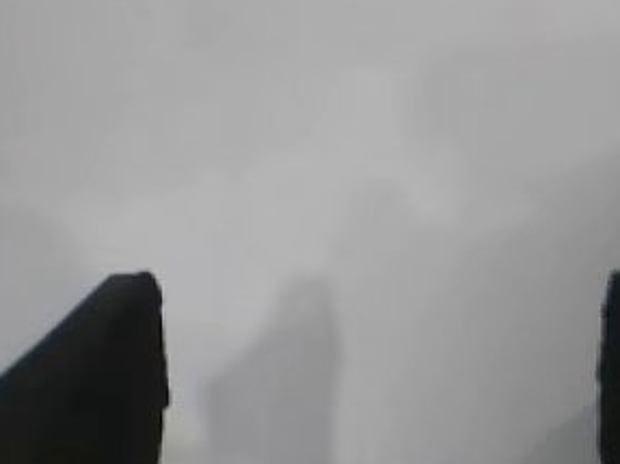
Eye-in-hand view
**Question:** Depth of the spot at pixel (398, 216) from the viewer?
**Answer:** around 25.9cm

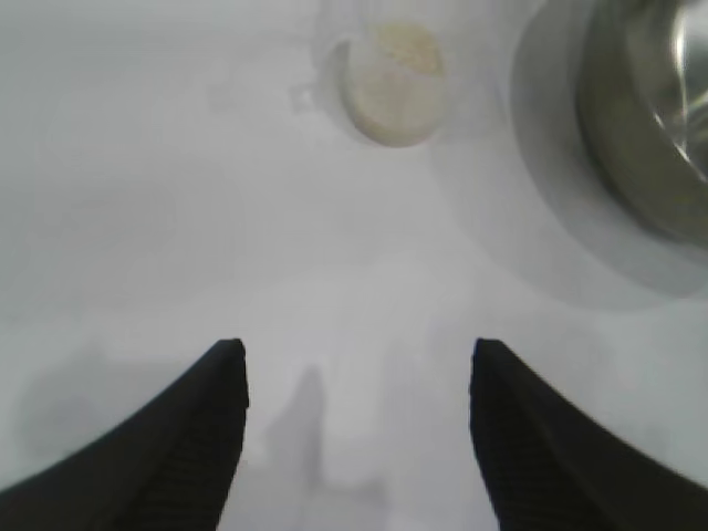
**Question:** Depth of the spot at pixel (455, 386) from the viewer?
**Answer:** around 28.7cm

